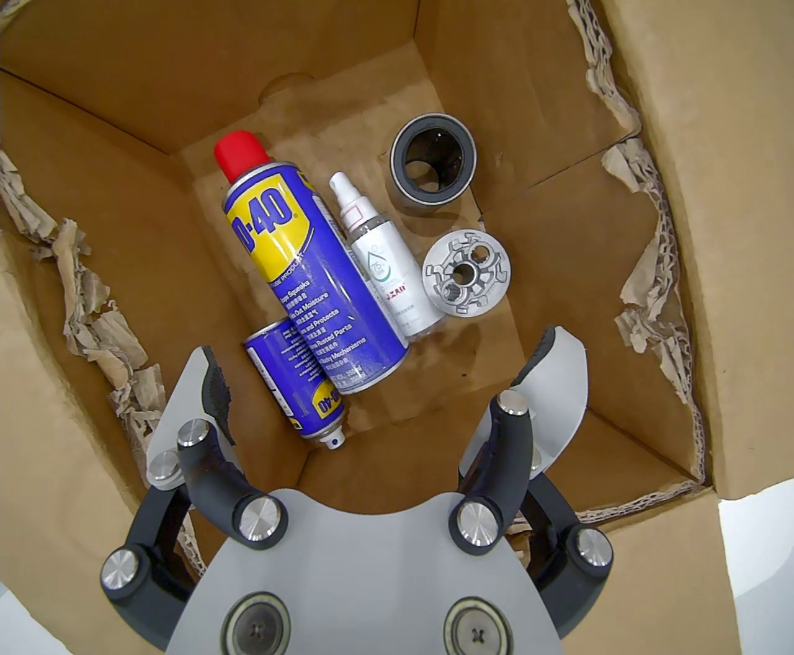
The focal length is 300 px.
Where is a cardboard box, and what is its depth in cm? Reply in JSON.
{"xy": [116, 98], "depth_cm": 17.0}
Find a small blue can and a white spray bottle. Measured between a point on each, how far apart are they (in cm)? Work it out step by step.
Small blue can: at (280, 353), depth ~ 22.3 cm
White spray bottle: at (376, 242), depth ~ 21.3 cm
Difference across the image ~ 10.7 cm
Depth difference = 22.3 - 21.3 = 1.0 cm
Straight-line distance = sqrt(difference across the image**2 + depth difference**2) = sqrt(10.7**2 + 1.0**2) = 10.7 cm
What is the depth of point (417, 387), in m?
0.269
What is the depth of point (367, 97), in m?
0.228
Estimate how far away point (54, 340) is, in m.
0.117
